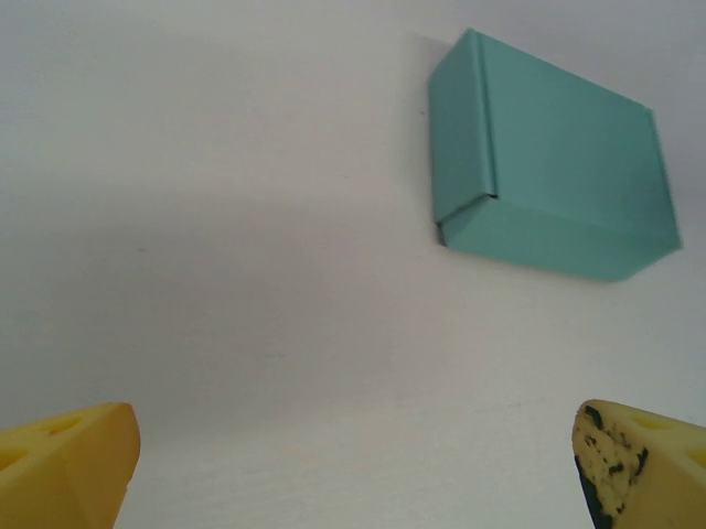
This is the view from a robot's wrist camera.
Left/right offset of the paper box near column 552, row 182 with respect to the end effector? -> 3.7 inches right
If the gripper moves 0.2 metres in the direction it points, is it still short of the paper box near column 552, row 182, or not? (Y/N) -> N
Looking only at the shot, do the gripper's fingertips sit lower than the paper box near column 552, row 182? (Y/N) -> Y
